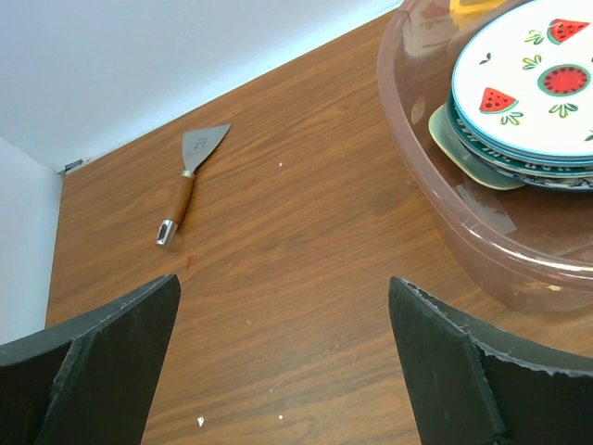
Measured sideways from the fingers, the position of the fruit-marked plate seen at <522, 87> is 225 mm to the right.
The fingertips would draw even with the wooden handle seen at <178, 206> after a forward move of 272 mm.
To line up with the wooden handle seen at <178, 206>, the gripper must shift left.
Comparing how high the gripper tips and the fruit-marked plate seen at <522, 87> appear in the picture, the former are lower.
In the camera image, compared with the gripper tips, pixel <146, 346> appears lower.
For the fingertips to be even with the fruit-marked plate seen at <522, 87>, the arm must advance 252 mm.
